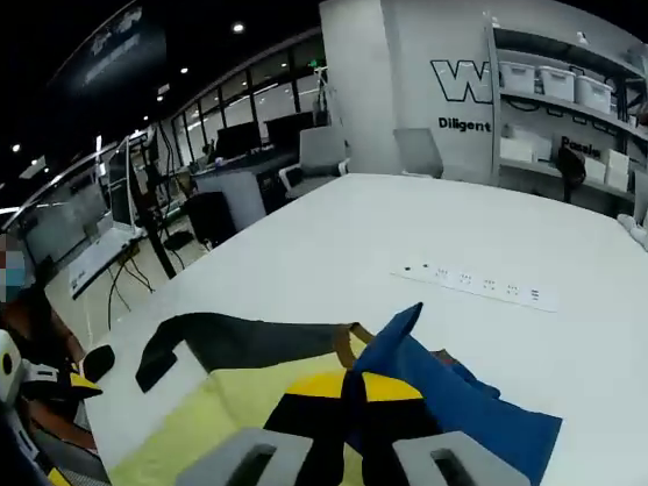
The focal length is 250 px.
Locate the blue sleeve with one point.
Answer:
[450,387]

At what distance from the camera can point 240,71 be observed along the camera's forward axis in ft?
11.491

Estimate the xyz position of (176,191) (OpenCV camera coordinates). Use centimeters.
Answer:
(-304.4, -109.8, 431.7)

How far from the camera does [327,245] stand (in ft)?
1.714

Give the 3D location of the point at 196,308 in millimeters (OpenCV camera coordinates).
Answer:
(-243, 118, 405)

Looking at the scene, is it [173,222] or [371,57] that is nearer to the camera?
[371,57]

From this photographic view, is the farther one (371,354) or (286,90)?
(286,90)

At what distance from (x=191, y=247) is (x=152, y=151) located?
4.081 feet

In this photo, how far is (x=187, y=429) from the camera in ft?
0.642

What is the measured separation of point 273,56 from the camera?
3077 millimetres

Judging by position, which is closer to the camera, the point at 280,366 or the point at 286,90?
the point at 280,366

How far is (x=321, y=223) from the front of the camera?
632mm

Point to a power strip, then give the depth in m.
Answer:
[474, 283], 0.338 m

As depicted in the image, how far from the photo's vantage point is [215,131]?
14.904ft

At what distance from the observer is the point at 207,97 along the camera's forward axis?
4235 mm

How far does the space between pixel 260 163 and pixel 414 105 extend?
1608mm

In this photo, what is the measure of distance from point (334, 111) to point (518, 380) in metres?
2.528

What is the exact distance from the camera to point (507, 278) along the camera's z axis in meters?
0.327

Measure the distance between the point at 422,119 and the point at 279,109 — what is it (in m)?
2.378
